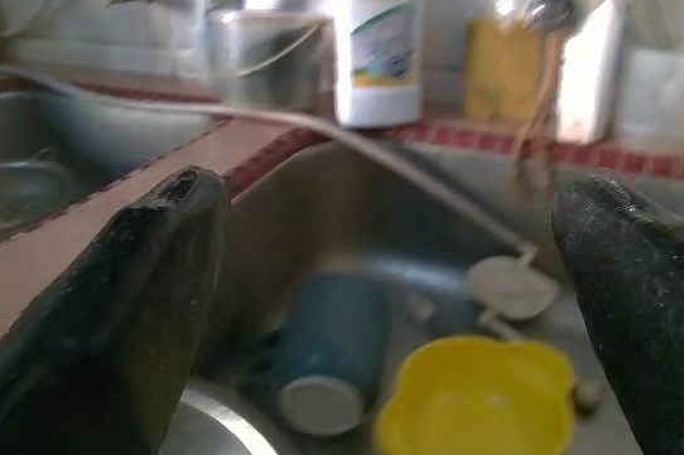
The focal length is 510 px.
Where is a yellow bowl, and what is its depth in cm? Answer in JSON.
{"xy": [480, 405], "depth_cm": 34.7}
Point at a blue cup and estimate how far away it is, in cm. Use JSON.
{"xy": [324, 357], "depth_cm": 34.8}
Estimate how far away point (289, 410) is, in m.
0.340
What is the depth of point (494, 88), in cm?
47.3
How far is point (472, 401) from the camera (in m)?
0.349
